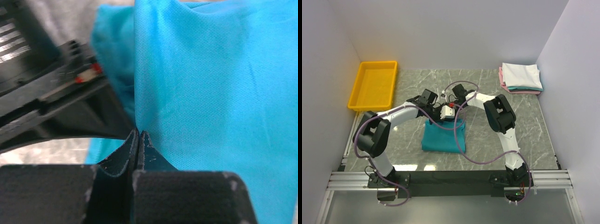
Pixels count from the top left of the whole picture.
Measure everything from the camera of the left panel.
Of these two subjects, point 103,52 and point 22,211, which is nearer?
point 22,211

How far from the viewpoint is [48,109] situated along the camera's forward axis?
0.409ft

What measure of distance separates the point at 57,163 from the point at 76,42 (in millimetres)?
157

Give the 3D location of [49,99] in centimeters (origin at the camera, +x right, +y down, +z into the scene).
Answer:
(-6.8, -1.0, 12.4)

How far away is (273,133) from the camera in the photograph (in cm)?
17.7

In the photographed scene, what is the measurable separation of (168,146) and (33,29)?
0.136 metres

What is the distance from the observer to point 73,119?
0.147m

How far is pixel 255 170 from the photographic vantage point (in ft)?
0.584

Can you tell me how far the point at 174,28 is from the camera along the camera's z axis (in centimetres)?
17.2

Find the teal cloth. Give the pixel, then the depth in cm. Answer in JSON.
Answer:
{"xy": [209, 84], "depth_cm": 17.7}

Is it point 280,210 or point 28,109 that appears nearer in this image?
point 28,109

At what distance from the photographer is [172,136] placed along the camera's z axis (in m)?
0.171

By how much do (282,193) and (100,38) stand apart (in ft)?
0.802

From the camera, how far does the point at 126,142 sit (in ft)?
0.375

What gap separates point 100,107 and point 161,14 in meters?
0.103

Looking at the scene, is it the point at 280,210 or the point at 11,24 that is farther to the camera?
the point at 280,210

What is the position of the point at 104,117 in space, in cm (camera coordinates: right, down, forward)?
(-3.9, 0.4, 15.9)

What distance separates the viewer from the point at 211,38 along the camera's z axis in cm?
17.5
